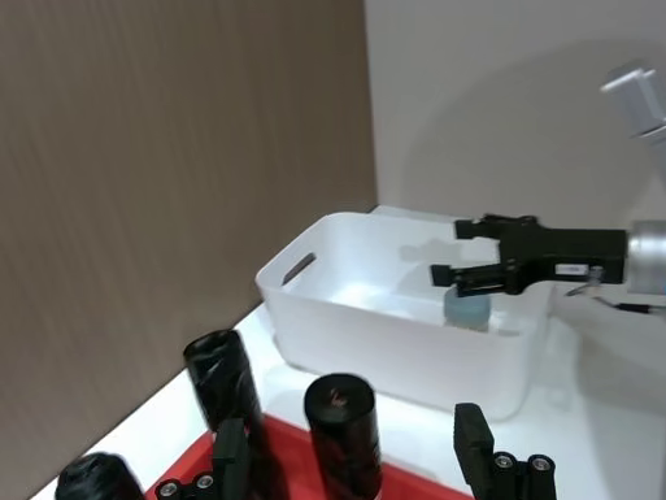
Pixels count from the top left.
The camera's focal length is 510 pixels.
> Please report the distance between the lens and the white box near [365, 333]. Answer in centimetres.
I'd estimate 49.8 cm.
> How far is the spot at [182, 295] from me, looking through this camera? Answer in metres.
Depth: 0.592 m.
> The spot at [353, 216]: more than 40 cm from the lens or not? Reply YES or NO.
YES.
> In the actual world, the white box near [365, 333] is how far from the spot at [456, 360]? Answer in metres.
It comes to 0.090 m.
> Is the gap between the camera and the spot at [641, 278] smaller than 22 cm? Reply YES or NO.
NO.
